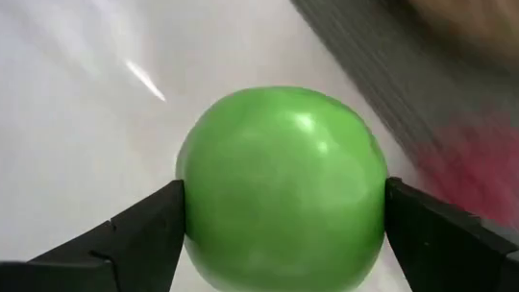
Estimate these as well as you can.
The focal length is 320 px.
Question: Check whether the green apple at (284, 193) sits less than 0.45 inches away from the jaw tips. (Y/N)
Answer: N

